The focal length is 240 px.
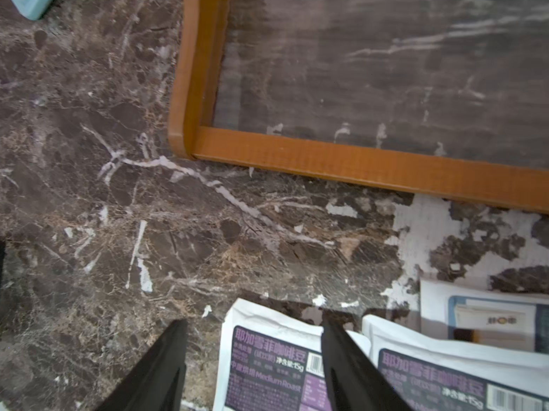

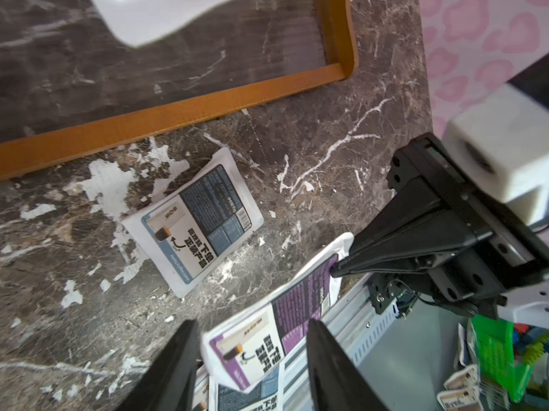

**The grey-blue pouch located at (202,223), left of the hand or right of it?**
The answer is left.

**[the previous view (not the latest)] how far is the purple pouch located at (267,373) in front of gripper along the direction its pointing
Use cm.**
3.1 centimetres.

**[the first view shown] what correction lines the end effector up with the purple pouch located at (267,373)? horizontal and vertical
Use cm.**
Correction is 0.9 centimetres to the right and 8.3 centimetres down.

